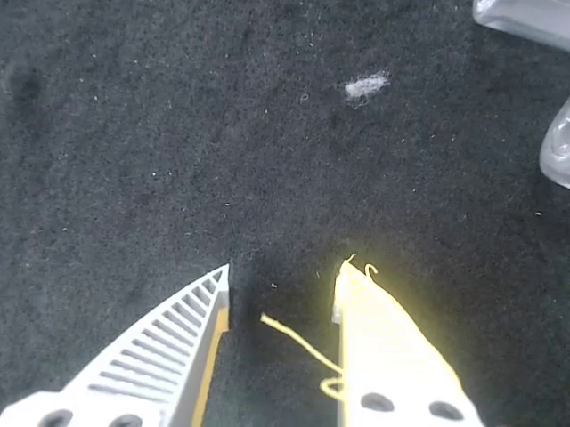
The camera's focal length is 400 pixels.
The depth of the pale lint tuft seen at (364, 86) is 159 mm.
As far as I can tell, the point at (520, 238) is 152 mm from the camera.
Taking depth into account, the pale lint tuft seen at (364, 86) and the point at (232, 221) are 75 mm apart.
The range from the camera to the point at (231, 175) is 162 mm.
The Euclidean distance from the point at (231, 175) to the point at (278, 364) measures 76 mm.
In this image, the depth of the point at (278, 364) is roughly 157 mm.
